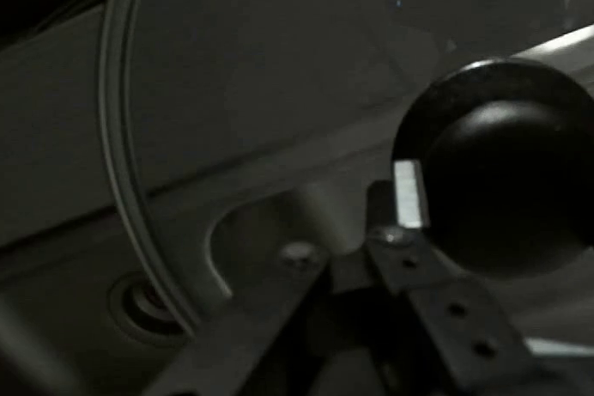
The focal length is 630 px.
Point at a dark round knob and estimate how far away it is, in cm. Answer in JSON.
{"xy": [505, 131], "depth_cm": 15.4}
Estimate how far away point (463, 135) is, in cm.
15.5
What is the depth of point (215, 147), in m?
0.41
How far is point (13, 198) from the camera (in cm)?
43.8
